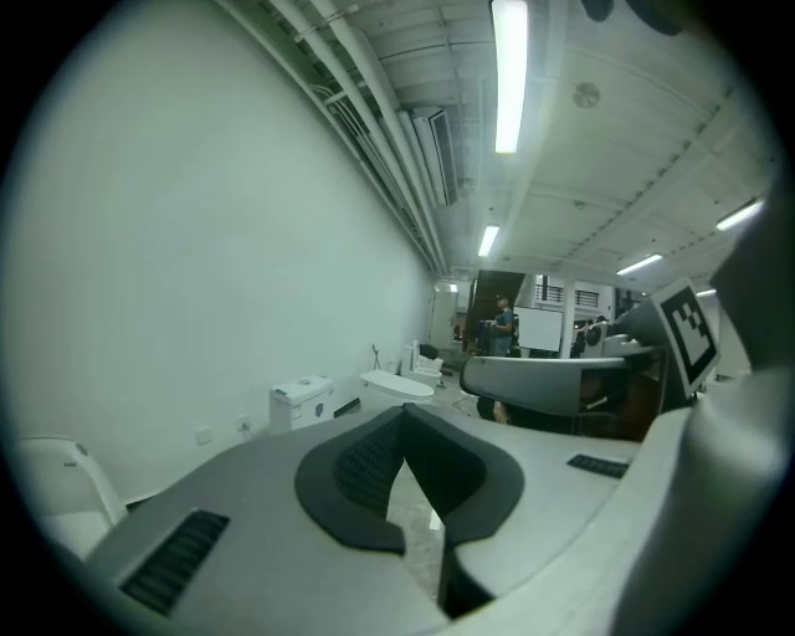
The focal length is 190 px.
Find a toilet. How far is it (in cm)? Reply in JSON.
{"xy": [385, 389], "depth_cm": 154.7}
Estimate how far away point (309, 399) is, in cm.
79.9
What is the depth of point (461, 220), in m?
2.859
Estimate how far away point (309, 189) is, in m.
1.071
